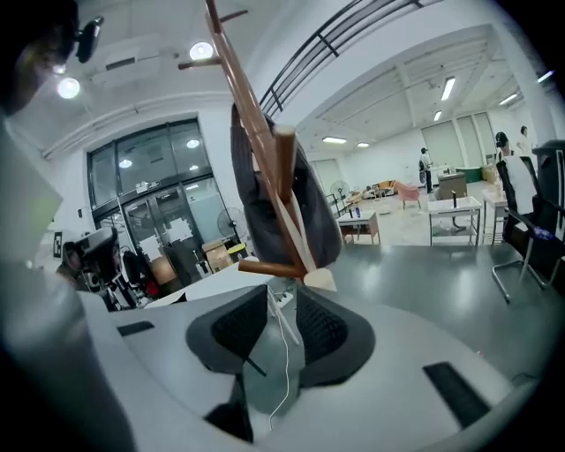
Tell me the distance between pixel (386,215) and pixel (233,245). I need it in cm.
457 centimetres
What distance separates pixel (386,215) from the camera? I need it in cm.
347 centimetres
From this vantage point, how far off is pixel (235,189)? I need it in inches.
135 inches
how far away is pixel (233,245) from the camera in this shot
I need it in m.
3.49 metres
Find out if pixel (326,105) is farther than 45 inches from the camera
yes
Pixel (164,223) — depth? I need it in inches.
105 inches
